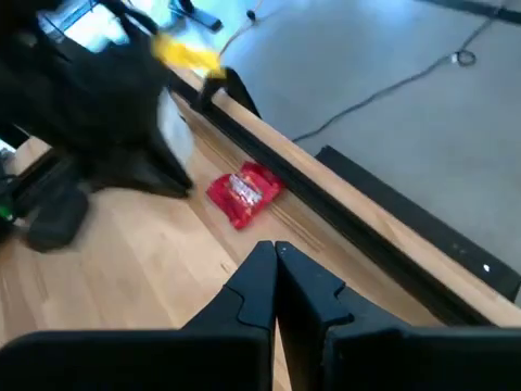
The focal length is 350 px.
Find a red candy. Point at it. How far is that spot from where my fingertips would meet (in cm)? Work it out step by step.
Where the fingertips would meet: at (278, 256), depth ~ 10.9 cm
Red candy: at (241, 191), depth ~ 38.9 cm
Forward = object depth - fingertip depth = 38.9 - 10.9 = 28.0 cm
Right of the fingertips ~ -1.4 cm
Down from the fingertips ~ -2.3 cm
Total distance = sqrt(forward**2 + right**2 + down**2) = sqrt(28.0**2 + (-1.4)**2 + (-2.3)**2) = 28.1 cm
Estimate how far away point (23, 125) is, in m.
0.215
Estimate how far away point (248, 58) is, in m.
1.985
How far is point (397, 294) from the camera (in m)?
0.292
